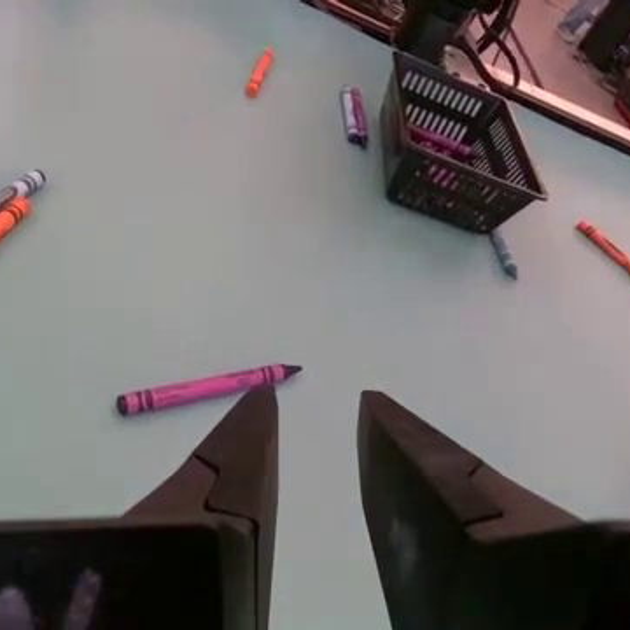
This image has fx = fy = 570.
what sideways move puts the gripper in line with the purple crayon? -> 4.2 centimetres left
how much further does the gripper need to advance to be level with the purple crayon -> 12.6 centimetres
